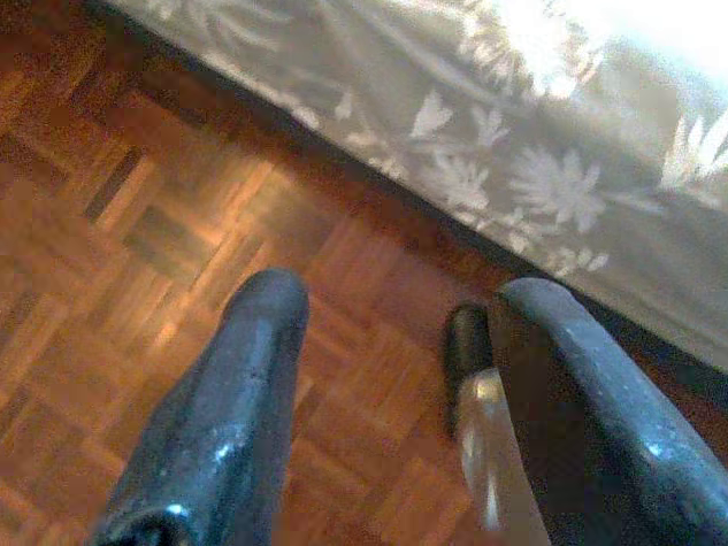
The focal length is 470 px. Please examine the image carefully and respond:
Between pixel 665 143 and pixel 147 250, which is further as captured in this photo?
pixel 147 250

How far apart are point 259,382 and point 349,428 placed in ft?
2.079

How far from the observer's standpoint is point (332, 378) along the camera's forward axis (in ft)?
2.179

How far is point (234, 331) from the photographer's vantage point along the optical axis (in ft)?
0.238

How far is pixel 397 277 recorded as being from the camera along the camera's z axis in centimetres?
66.5

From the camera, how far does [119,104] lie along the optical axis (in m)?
0.700

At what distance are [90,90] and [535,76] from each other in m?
0.709

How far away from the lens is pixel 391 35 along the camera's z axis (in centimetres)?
28.7

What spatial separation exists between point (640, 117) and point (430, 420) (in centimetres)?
50.6

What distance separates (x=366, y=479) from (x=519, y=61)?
0.585 metres

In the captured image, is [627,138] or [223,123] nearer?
[627,138]

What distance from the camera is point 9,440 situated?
67.4 centimetres

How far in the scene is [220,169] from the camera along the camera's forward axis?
26.95 inches

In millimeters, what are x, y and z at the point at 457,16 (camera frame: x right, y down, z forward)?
(53, -146, 260)

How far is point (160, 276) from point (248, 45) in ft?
1.343

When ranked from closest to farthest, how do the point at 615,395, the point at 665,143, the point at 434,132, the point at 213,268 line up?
the point at 615,395
the point at 665,143
the point at 434,132
the point at 213,268

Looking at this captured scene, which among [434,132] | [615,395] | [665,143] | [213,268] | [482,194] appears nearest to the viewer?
[615,395]

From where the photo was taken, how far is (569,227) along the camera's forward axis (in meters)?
0.365

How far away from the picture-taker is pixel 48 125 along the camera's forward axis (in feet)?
2.314

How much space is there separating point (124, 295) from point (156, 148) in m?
0.227

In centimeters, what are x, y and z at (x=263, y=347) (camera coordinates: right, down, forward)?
(-1.5, 1.1, 6.9)

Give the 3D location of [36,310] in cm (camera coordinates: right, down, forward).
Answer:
(-49.5, 5.7, 68.5)

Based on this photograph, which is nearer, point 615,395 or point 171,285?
point 615,395
